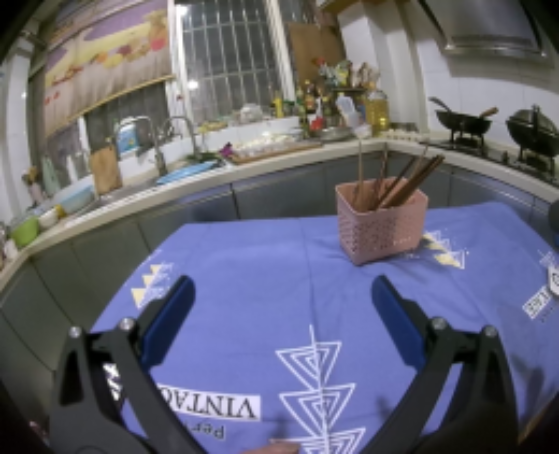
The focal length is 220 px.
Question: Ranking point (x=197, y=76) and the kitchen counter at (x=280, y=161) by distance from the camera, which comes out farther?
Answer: point (x=197, y=76)

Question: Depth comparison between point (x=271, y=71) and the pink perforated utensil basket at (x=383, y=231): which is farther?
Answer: point (x=271, y=71)

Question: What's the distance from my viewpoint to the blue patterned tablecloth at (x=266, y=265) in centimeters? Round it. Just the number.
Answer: 40

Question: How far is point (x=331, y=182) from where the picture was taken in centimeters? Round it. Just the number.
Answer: 89

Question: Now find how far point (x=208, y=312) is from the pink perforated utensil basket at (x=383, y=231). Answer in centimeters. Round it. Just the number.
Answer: 32

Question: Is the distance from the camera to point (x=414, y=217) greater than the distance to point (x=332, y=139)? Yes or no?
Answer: No.

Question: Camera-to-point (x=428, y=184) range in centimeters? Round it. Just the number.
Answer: 77

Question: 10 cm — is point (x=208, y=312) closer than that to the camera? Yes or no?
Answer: No.

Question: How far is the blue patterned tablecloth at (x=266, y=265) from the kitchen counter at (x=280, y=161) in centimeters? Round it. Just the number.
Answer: 49

